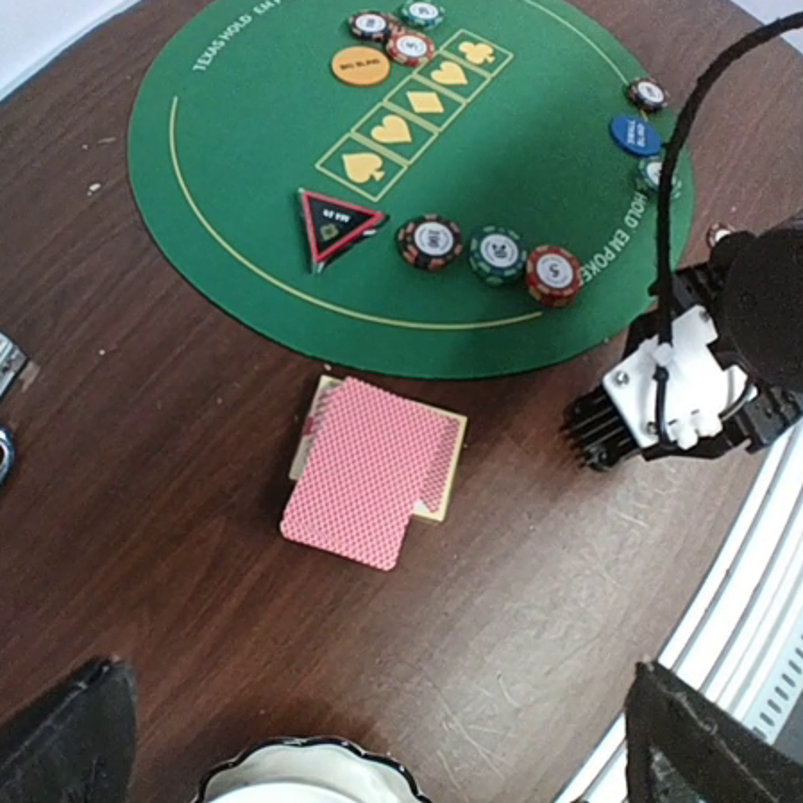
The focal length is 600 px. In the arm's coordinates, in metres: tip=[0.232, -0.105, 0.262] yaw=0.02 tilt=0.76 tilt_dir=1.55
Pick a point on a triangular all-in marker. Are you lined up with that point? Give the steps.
Triangular all-in marker: at (337, 222)
Where the gripper would land if it went straight down: (357, 627)
Offset right in the picture ≈ -0.019 m
Offset up in the picture ≈ 0.261 m
Picture right, in the arm's axes = (cos(yaw), sin(yaw)) = (cos(0.02), sin(0.02)) = (1.000, 0.020)
Picture up, in the arm's axes = (-sin(yaw), cos(yaw)) = (-0.020, 1.000)
Move = offset right * picture right + offset up * picture up = -0.019 * (1.000, 0.020) + 0.261 * (-0.020, 1.000) = (-0.024, 0.261) m
Target = tip + move = (0.232, -0.105) + (-0.024, 0.261) = (0.208, 0.156) m
Distance to move = sqrt((-0.024)^2 + 0.261^2) = 0.262 m
Lined up (within 0.02 m)? 0.262 >= 0.02, so no
